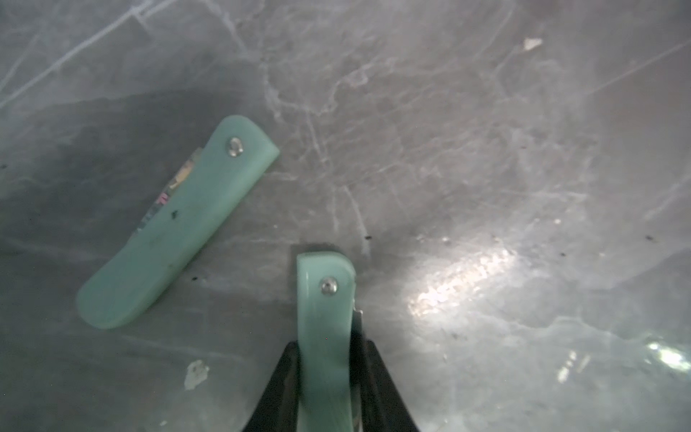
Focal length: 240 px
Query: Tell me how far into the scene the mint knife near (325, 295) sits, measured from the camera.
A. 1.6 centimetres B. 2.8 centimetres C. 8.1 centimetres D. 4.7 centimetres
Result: C
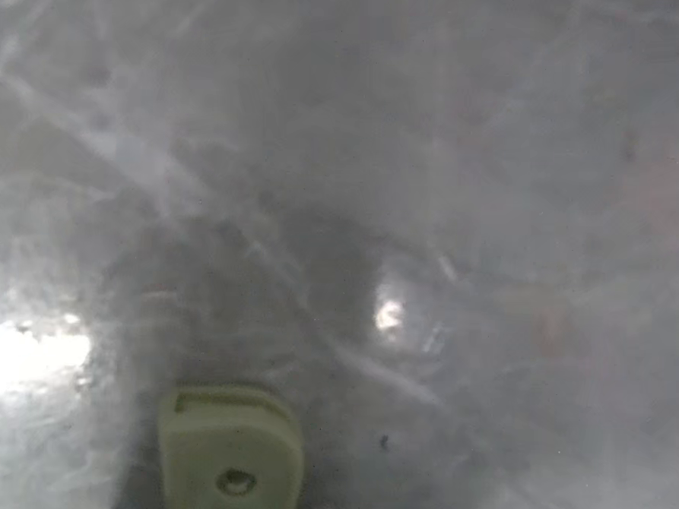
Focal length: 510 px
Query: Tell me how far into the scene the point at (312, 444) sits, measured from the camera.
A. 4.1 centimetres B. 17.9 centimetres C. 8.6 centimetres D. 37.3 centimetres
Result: C
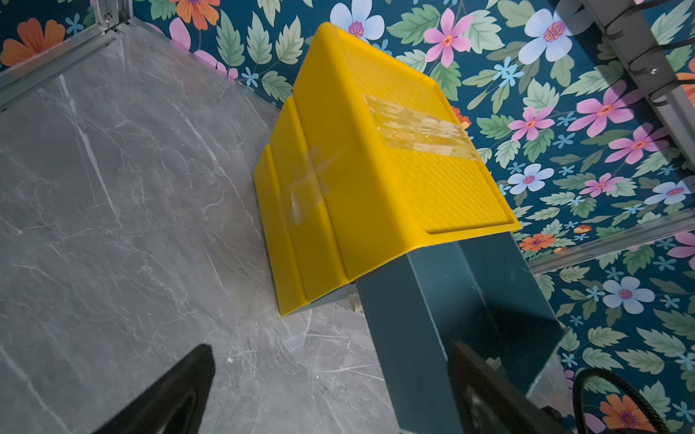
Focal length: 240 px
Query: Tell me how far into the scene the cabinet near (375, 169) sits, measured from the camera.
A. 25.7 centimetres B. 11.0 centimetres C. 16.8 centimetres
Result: C
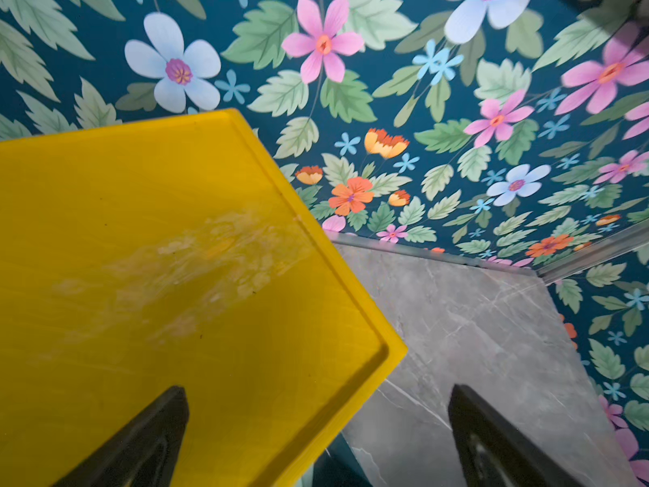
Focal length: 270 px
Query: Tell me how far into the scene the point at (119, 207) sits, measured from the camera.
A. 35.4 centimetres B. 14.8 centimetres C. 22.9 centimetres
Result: B
